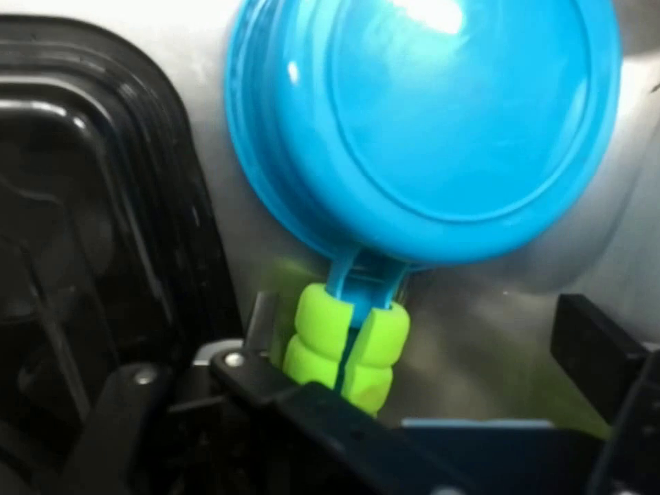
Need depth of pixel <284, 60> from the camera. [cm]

About 11.9 centimetres

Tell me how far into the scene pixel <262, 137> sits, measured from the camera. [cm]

About 14.2 centimetres

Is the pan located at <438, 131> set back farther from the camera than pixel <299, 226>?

Nope

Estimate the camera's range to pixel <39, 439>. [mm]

About 159 millimetres

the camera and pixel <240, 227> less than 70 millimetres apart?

Nope

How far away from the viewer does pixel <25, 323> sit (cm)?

About 15.0 centimetres

